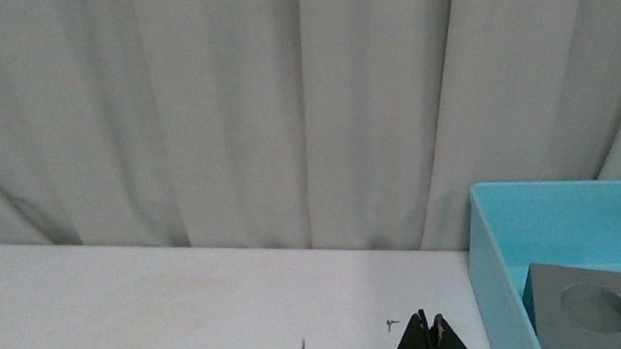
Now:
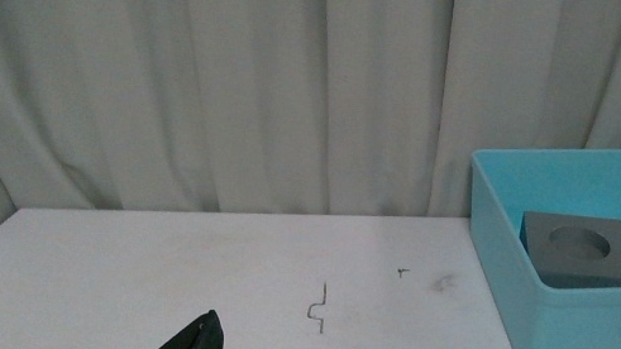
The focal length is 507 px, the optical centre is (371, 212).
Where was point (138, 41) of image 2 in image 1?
[79, 65]
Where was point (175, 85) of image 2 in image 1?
[128, 112]
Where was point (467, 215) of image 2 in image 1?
[465, 250]
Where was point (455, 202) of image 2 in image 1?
[453, 235]
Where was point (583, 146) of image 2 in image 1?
[597, 174]
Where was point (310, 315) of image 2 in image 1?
out of view
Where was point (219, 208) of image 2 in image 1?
[189, 242]
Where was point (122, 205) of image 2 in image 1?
[81, 240]
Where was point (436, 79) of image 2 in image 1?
[429, 104]
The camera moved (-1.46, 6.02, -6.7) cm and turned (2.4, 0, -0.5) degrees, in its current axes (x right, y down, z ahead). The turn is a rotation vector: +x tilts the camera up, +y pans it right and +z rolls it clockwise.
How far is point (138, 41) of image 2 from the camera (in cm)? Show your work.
Match in image 1: (79, 65)
Lens distortion: small
Without the rotation = (79, 65) rotated by (-2.4, 0, 0.5) degrees = (83, 85)
Parallax in x = 83 - 138 = -55 px
Pixels from centre = 83 - 371 = -288 px
Depth = (focal length * move right - pixels from centre * move ahead) / parallax = (507 * (-1.46) - (-288) * (-6.7)) / (-55) = (-740.22 - 1929.6) / (-55) = -2669.82 / (-55) = 48.5 cm
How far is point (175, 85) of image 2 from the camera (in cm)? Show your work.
Match in image 1: (128, 112)
Lens distortion: small
Without the rotation = (128, 112) rotated by (-2.4, 0, 0.5) degrees = (131, 132)
Parallax in y = 132 - 85 = 47 px
Pixels from centre = 132 - 212 = -80 px
Depth = (focal length * move down - pixels from centre * move ahead) / parallax = (507 * 6.02 - (-80) * (-6.7)) / 47 = (3052.14 - 536) / 47 = 2516.14 / 47 = 53.5 cm
